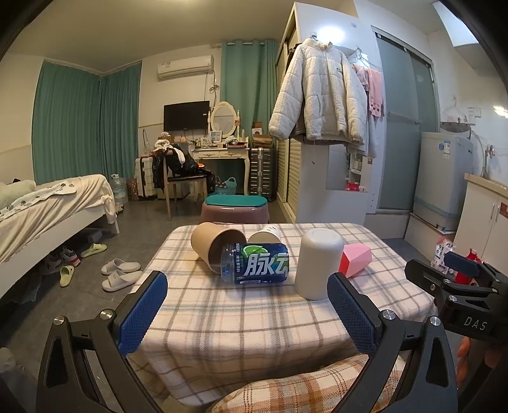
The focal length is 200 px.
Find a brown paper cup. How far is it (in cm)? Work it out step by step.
Pixel: (209, 238)
Edges: (201, 258), (227, 227)
Size in pixels = sqrt((227 - 201)^2 + (258 - 227)^2) = 40 px
Actual size ≈ 7.3 cm
Depth = focal length * actual size / size in pixels = 200 * 7.3 / 40 = 36.5 cm
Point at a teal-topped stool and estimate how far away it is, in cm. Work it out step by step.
Pixel: (219, 208)
Edges: (201, 208), (267, 210)
Size in pixels = sqrt((267 - 201)^2 + (210 - 208)^2) = 66 px
Actual size ≈ 31.7 cm
Depth = focal length * actual size / size in pixels = 200 * 31.7 / 66 = 96.1 cm
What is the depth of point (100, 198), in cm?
132.5
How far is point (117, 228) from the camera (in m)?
1.608
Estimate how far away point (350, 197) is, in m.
1.370
